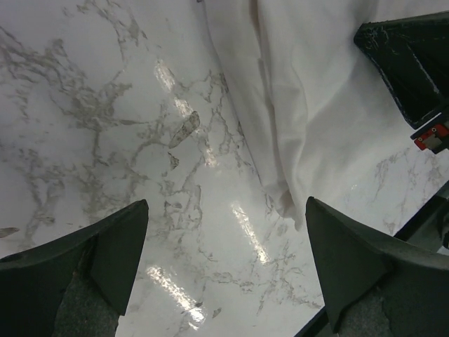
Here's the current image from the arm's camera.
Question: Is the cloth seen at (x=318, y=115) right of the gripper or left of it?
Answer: right

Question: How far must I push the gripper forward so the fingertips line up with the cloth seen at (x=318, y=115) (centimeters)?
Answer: 7.0

